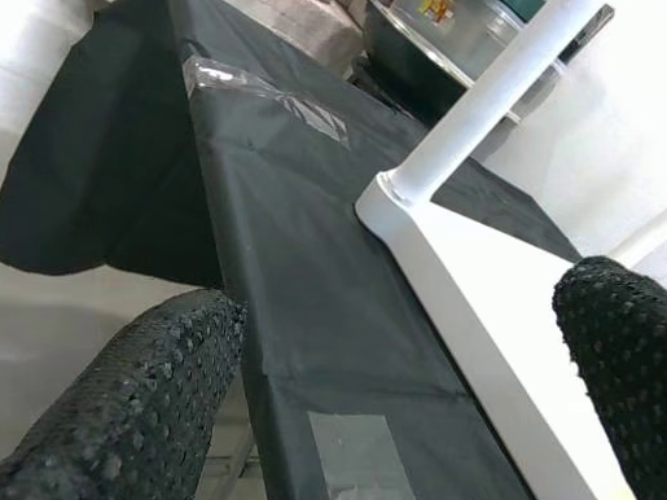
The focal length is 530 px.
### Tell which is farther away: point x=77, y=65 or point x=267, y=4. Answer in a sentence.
Of the pair point x=77, y=65 and point x=267, y=4, the one farther out is point x=267, y=4.

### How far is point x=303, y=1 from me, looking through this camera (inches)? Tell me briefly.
From the lens, point x=303, y=1 is about 47.7 inches away.

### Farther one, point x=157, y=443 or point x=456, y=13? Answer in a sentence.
In terms of distance to the camera, between point x=157, y=443 and point x=456, y=13 the larger belongs to point x=456, y=13.

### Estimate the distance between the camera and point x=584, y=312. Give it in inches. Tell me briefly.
From the lens, point x=584, y=312 is about 3.6 inches away.

